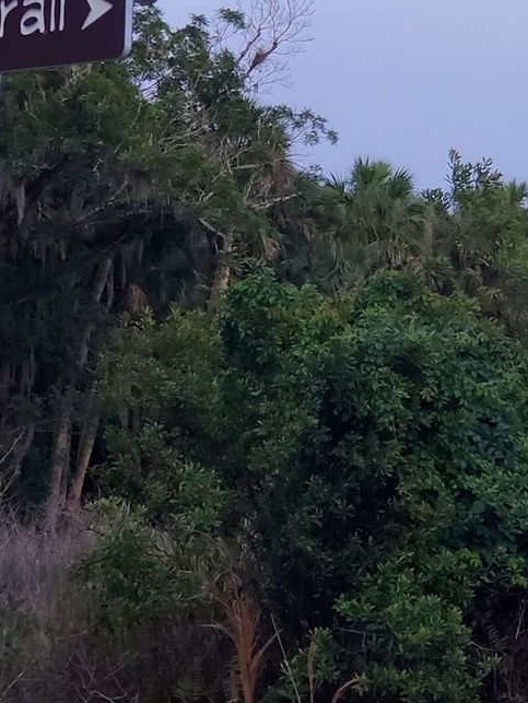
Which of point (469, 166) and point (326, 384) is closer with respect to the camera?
point (326, 384)

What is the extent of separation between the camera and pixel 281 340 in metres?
7.53

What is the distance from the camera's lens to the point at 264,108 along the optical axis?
25964 millimetres

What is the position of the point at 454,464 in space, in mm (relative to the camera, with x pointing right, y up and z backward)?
(809, -478, -7211)

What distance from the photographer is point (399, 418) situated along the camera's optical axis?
7.09 meters

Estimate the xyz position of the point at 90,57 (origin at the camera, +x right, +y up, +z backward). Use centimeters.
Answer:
(-30, 51, -292)

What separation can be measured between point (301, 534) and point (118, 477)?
1.33 meters

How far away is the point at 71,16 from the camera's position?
9.74 ft

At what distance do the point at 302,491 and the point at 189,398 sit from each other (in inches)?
40.3

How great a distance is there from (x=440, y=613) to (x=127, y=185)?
1754cm

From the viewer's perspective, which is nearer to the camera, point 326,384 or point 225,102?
point 326,384

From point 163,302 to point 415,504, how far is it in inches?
736

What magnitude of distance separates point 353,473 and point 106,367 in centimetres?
1192

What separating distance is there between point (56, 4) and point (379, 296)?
5.19 meters

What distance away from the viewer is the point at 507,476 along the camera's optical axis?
7177mm

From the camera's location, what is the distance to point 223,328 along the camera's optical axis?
7715 millimetres

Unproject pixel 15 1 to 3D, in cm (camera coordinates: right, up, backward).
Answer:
(-44, 62, -302)

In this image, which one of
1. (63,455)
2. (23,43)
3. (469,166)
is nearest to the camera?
(23,43)

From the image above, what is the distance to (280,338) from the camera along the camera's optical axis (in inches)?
296

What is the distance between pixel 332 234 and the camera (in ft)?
89.3

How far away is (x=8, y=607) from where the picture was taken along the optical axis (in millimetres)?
8343

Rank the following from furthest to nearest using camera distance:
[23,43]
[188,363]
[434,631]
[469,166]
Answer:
[469,166] → [188,363] → [434,631] → [23,43]
